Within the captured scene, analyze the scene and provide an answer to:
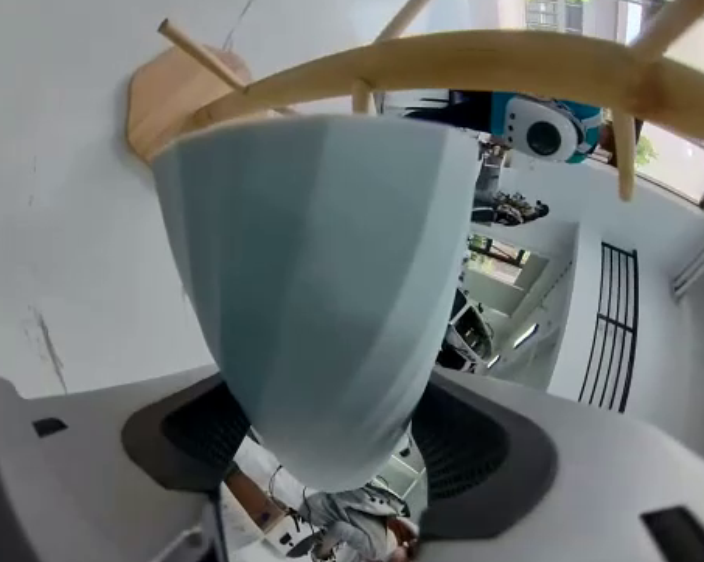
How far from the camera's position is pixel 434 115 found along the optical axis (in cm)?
157.3

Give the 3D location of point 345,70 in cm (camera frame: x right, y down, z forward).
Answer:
(-0.1, -9.7, 8.5)

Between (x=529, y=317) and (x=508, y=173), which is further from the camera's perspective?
(x=529, y=317)

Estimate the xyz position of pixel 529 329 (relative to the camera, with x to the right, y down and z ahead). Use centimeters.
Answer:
(351.6, 103.2, 414.5)

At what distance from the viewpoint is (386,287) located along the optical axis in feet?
0.145

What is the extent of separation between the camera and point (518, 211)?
311.7cm

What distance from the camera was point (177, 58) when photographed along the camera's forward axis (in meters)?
0.133

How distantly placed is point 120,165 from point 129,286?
13.4 centimetres

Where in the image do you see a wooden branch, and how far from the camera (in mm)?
[494, 72], 56 mm

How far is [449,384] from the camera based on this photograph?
2.68 inches

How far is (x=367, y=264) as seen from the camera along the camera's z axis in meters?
0.041

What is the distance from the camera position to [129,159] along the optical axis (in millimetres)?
155

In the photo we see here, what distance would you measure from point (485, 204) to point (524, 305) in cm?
302.2

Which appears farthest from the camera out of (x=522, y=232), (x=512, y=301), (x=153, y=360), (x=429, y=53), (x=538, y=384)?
(x=512, y=301)

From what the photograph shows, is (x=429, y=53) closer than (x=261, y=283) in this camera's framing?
No

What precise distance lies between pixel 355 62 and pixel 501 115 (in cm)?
175.0

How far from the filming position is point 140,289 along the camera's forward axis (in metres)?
0.215

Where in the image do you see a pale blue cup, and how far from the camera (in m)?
[316,269], 0.041 m

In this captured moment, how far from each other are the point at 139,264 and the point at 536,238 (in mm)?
5284
